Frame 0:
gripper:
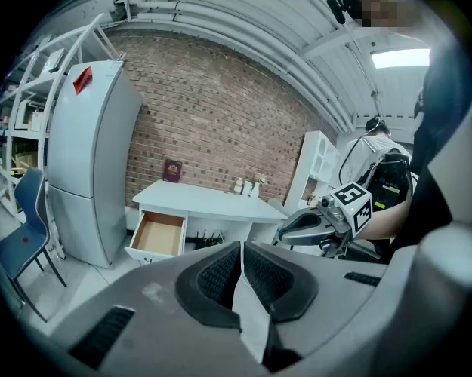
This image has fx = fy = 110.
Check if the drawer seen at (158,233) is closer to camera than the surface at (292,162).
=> yes
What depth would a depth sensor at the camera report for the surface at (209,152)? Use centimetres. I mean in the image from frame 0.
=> 118.7 centimeters
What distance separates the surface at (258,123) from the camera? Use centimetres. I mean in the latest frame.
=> 129.4 centimeters
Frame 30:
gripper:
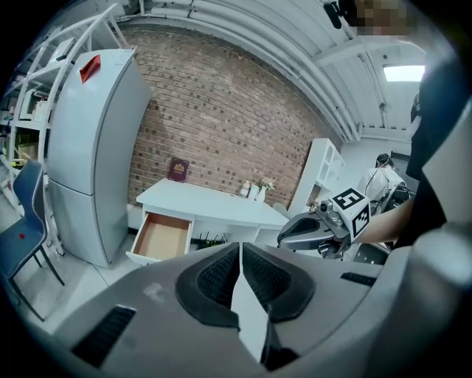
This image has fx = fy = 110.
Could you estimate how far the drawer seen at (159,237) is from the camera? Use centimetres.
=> 59.7 centimeters
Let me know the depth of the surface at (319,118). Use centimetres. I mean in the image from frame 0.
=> 169.7 centimeters
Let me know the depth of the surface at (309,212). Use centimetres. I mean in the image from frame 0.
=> 22.5 centimeters
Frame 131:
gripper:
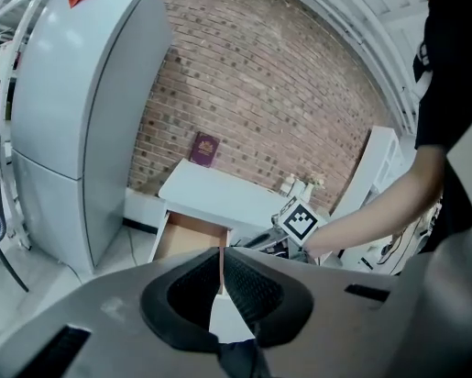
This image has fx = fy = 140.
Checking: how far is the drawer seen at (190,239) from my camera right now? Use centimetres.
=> 61.1 centimeters
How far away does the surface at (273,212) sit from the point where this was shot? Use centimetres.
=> 77.1 centimeters
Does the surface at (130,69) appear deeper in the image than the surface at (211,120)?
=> no
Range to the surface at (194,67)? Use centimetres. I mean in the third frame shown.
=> 69.8 centimeters
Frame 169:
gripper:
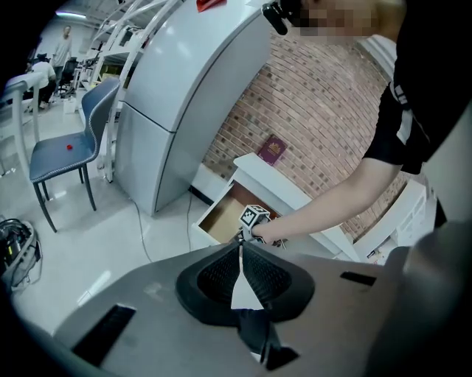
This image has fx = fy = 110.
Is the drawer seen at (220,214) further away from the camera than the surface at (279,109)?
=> no
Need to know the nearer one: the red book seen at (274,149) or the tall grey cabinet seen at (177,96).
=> the tall grey cabinet
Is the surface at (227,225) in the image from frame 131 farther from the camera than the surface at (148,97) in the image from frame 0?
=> no
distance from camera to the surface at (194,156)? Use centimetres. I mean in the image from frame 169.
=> 80.9 centimeters
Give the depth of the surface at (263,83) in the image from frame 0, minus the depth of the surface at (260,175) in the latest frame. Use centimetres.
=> 66.8 centimeters
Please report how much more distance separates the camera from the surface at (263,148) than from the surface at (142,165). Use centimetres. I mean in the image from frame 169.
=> 34.8 centimeters
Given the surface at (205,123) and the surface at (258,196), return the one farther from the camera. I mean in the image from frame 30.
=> the surface at (258,196)
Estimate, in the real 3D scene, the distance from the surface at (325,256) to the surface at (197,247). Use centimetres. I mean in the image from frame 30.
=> 137.7 centimeters
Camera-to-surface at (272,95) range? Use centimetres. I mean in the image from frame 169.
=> 73.3 centimeters
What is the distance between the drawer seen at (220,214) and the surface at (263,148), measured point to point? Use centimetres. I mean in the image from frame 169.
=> 64.1 centimeters
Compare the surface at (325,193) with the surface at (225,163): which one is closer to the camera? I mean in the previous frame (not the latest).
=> the surface at (225,163)
